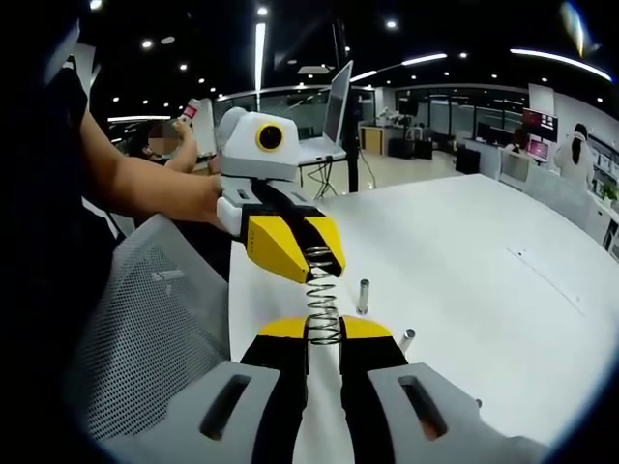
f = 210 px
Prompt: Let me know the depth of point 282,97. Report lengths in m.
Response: 4.81 m

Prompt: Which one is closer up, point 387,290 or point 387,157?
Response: Point 387,290

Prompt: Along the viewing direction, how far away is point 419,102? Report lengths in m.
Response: 4.62 m

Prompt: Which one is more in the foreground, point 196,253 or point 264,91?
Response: Point 196,253

